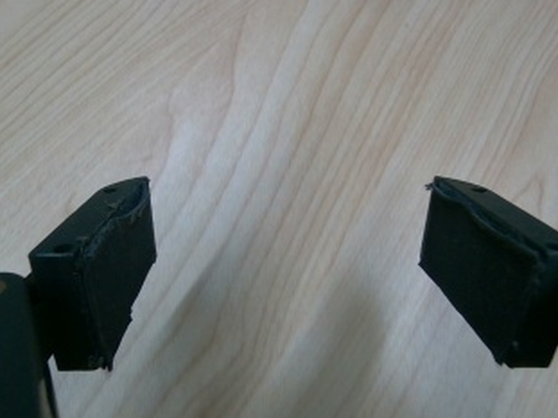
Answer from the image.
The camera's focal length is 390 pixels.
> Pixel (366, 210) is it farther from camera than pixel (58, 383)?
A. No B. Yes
B
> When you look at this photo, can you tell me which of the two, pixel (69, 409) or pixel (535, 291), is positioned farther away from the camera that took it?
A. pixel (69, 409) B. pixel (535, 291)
A
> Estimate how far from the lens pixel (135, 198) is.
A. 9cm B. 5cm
A
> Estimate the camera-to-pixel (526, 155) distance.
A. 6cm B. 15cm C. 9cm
B
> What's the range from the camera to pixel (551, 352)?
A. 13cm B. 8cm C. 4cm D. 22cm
B
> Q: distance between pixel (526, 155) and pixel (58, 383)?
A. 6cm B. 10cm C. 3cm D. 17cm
D
